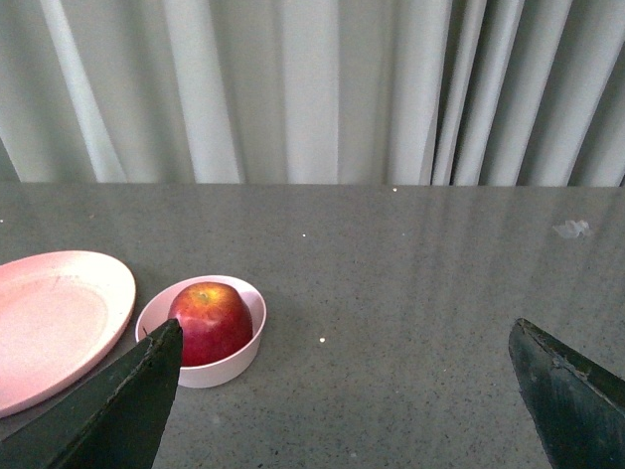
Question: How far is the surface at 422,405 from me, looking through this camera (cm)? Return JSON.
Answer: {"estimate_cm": 34.0}

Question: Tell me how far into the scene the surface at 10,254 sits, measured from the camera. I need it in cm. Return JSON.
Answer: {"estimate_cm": 54.0}

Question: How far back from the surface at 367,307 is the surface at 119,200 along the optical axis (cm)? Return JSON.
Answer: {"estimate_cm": 24.2}

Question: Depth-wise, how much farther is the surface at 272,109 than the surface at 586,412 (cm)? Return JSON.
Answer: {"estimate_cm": 60.0}

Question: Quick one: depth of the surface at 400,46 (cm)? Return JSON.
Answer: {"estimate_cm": 59.4}

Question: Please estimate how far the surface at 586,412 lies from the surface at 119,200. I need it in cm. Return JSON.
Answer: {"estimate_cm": 73.3}

